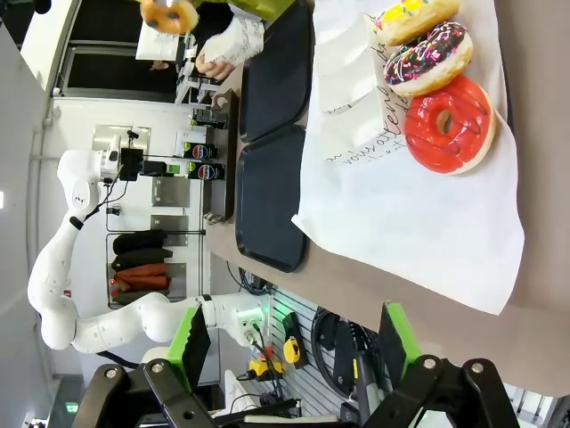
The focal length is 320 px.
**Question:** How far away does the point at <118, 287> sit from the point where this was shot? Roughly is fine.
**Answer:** That's 321 cm.

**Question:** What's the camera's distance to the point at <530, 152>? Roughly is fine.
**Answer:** Maybe 21 cm.

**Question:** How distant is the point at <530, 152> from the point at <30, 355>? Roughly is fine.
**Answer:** Just about 387 cm.

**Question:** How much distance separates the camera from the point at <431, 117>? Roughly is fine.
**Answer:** Roughly 26 cm.

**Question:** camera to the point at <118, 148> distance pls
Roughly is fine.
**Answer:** Roughly 74 cm from the viewpoint.

